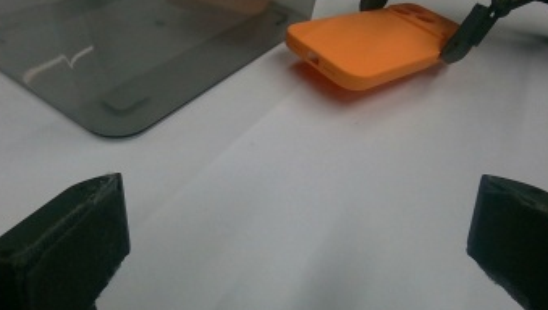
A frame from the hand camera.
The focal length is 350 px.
[request] I need to know which of pixel <387, 21> and pixel <367, 157> is farther from the camera.
[reply] pixel <387, 21>
[request] Estimate depth: pixel <498, 125>.
[reply] around 25.8 cm
[request] Find which of pixel <222, 87> and pixel <159, 212> lies farther from the camera.
[reply] pixel <222, 87>
[request] How far is pixel <201, 268> from where the picture was taken?
[reply] around 14.8 cm
[request] does pixel <62, 105> exceed 9 cm in distance from the camera
[reply] yes
[request] Estimate the distance that separates pixel <367, 157> and pixel <62, 105>.
[reply] around 17.3 cm
[request] What's the straight distance from pixel <387, 21> over to pixel <159, 212>?
[reply] around 22.4 cm
